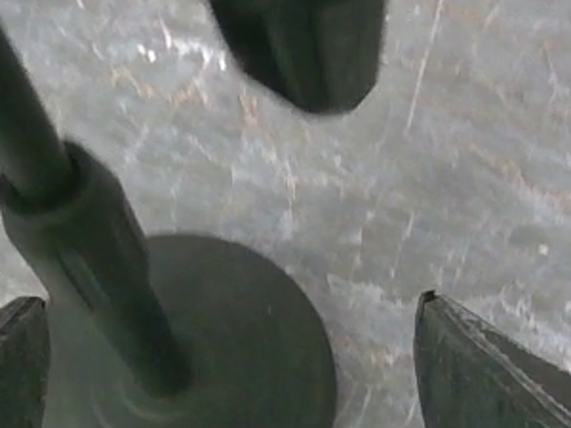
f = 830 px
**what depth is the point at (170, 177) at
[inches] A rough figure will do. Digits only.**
13

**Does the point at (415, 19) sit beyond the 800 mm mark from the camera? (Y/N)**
N

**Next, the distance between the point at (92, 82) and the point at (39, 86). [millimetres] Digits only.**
23

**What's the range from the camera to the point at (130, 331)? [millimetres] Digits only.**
204

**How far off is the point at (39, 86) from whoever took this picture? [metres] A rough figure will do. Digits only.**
0.35

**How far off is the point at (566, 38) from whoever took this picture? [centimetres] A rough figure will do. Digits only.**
34

